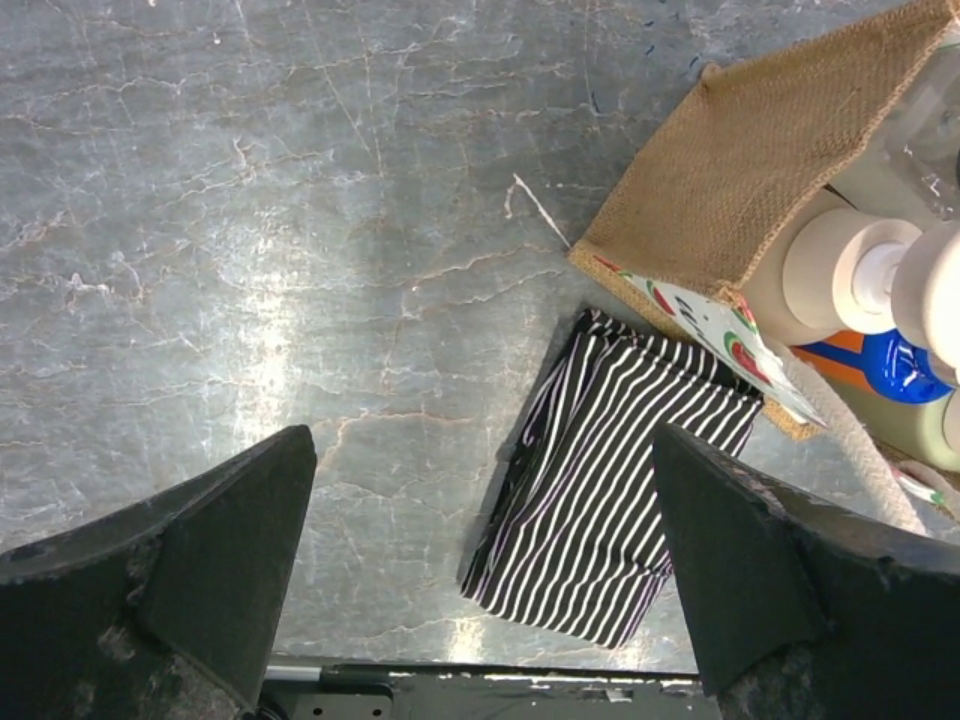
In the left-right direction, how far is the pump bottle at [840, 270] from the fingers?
126 millimeters right
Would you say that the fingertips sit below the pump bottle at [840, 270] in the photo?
yes
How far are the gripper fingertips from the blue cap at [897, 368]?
about 209 millimeters
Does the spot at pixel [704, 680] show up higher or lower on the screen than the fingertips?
lower
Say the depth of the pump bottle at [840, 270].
about 203 millimeters
